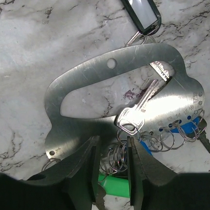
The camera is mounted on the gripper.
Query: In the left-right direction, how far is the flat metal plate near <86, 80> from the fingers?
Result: Should be 22 millimetres to the left.
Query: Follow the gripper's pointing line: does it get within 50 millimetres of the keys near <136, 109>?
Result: yes
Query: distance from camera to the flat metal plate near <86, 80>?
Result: About 153 millimetres from the camera.
